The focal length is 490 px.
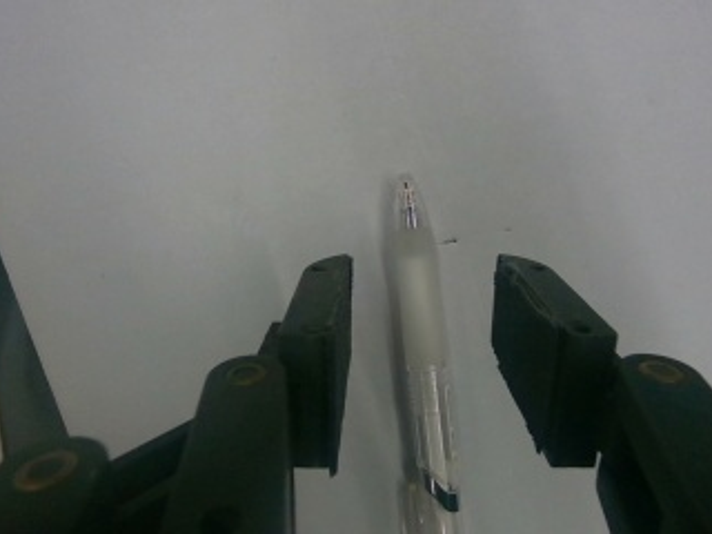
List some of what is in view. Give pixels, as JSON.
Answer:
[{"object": "clear pen", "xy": [419, 301]}]

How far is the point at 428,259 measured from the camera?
148mm

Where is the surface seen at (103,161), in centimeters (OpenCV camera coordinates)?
(-7.2, -3.0, 14.0)

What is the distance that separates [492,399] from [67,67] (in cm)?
15.9

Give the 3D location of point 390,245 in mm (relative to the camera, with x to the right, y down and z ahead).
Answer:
(11, -6, 148)

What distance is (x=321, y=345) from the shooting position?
73mm

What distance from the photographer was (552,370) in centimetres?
7.5

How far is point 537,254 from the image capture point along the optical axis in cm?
15.2

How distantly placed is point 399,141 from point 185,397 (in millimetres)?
99

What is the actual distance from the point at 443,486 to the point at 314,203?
95 mm

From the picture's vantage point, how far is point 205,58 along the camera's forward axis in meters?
0.142

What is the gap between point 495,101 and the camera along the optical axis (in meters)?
0.149

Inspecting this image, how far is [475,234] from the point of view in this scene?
0.493 feet

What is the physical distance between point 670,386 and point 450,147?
0.101 m

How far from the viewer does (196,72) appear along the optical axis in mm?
142
